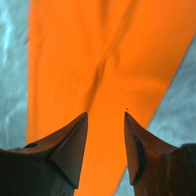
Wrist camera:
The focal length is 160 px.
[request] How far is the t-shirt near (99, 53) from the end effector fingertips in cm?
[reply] The distance separating the t-shirt near (99, 53) from the fingertips is 9.2 centimeters.
